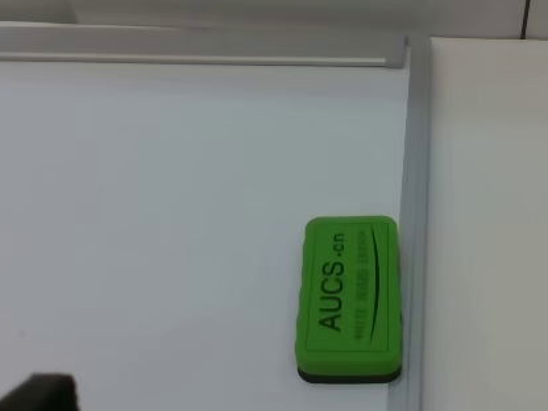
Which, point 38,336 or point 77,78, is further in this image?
point 77,78

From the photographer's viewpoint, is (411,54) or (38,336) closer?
(38,336)

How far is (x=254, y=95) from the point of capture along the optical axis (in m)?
0.63

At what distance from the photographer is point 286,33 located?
0.67 meters

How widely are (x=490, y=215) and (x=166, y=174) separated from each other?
229 mm

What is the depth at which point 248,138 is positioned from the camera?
591 millimetres

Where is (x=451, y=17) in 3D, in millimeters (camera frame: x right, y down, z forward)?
(143, -151, 635)

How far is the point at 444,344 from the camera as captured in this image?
1.472ft

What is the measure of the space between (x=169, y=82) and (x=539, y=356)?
367mm

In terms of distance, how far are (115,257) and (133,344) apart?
0.07 meters

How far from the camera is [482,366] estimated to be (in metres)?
0.43

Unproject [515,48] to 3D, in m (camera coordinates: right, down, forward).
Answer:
(0.197, -0.128, 0.637)

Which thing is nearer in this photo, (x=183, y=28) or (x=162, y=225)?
(x=162, y=225)

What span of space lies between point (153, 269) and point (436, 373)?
7.51 inches

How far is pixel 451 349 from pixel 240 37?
340 millimetres

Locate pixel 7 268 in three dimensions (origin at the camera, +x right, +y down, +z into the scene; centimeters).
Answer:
(-17.2, 4.0, 52.9)

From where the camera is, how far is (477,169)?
54.5cm

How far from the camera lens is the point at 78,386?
0.46m

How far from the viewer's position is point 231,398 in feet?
1.44

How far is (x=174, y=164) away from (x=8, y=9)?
0.24 metres

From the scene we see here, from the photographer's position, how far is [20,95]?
0.66 m
